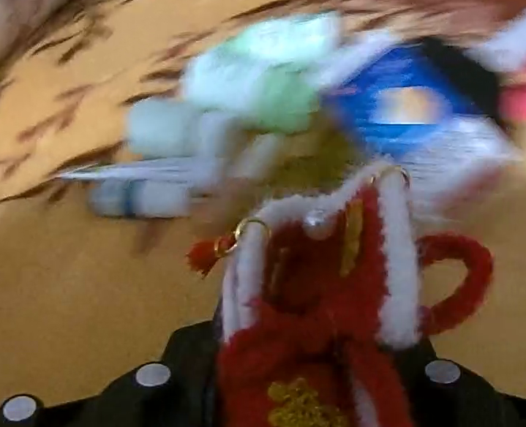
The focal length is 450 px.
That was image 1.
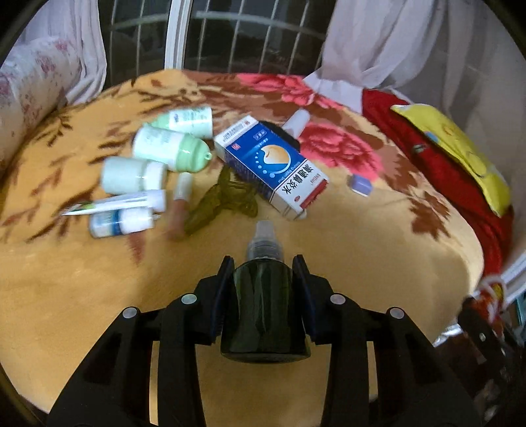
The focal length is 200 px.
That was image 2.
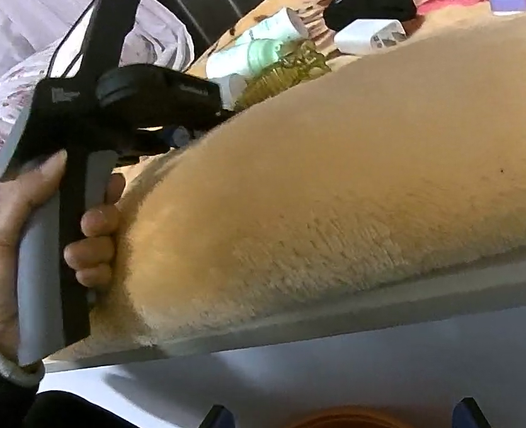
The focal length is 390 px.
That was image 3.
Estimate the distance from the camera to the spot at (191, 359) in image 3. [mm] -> That's 302 millimeters.
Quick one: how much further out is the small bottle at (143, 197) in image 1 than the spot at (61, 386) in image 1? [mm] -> The small bottle at (143, 197) in image 1 is 85 millimeters farther back.
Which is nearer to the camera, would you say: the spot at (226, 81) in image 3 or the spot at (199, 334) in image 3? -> The spot at (199, 334) in image 3 is closer to the camera.
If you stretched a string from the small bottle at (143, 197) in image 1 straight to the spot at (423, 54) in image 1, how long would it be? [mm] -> I'd say 192 millimeters.
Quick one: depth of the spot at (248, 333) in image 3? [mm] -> It's 206 millimeters away.
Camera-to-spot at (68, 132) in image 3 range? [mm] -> Approximately 181 millimeters.
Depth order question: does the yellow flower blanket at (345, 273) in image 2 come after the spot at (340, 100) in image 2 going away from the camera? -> no
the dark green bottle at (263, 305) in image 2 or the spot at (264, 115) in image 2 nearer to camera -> It's the dark green bottle at (263, 305) in image 2.
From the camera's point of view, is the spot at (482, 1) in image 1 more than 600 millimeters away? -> no
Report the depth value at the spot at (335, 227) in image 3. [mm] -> 138 millimeters or so.
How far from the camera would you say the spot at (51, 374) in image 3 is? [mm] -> Roughly 448 millimeters.
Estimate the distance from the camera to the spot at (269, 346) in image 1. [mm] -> About 84 millimeters.
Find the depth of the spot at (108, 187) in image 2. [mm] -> Somewhere near 162 millimeters.
